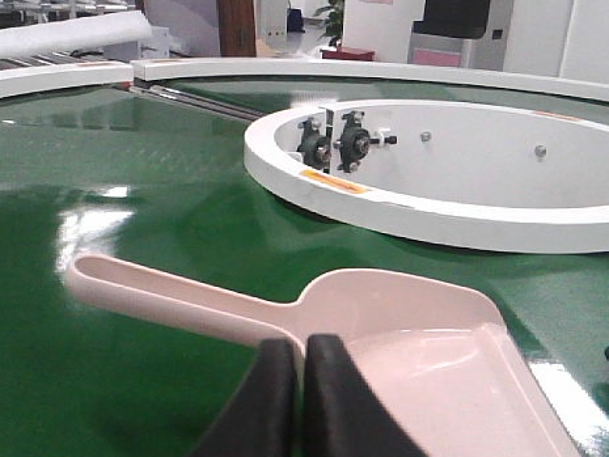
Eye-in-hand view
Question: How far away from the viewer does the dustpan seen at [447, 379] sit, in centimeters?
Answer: 42.4cm from the camera.

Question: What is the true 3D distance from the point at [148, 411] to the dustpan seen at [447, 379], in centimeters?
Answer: Best guess: 18.8cm.

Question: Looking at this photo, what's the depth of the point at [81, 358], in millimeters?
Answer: I'd estimate 422mm.

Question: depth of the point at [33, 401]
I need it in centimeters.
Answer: It's about 37.8cm away.

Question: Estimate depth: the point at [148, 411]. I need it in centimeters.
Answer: Around 37.7cm.

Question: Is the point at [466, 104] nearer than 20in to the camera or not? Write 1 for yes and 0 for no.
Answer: 0

